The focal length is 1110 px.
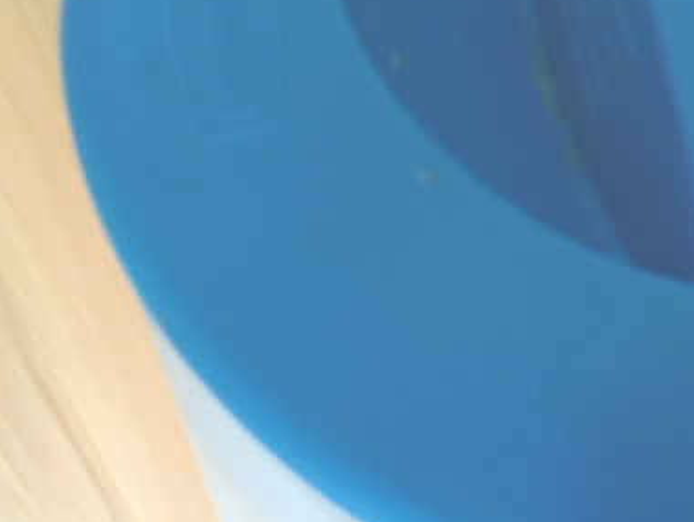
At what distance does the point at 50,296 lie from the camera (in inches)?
18.65

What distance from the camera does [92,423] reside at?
49.2cm

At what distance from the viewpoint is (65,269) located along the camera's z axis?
18.55 inches

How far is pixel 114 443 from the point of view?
19.54 inches

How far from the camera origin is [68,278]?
0.473 m
